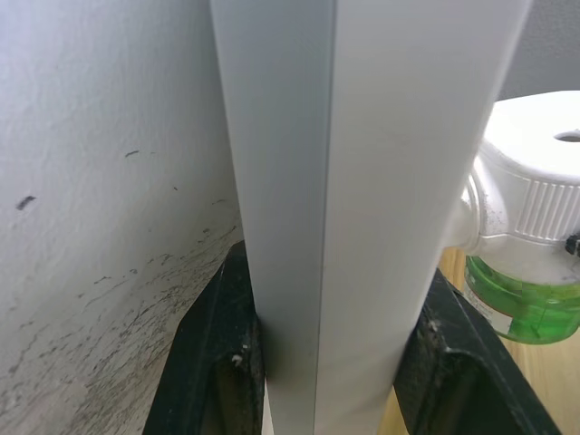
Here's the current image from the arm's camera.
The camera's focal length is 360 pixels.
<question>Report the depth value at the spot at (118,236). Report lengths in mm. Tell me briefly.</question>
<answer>71 mm.</answer>
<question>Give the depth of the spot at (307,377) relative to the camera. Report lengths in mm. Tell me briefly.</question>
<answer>Around 67 mm.</answer>
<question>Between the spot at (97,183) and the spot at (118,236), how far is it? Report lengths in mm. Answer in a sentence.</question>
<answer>That's roughly 12 mm.</answer>
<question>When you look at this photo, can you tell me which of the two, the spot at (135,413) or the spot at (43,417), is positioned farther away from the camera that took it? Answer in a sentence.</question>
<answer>I'd go with the spot at (135,413).</answer>
